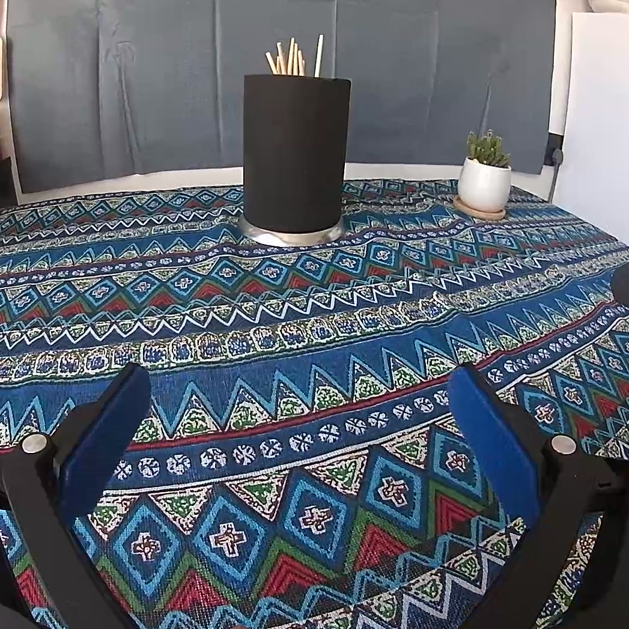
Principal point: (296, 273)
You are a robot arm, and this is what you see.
Taking the camera as the origin, where is the potted plant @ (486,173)? Express it as x, y, z in millimetres along x right, y down, z forward. (261, -122, 451)
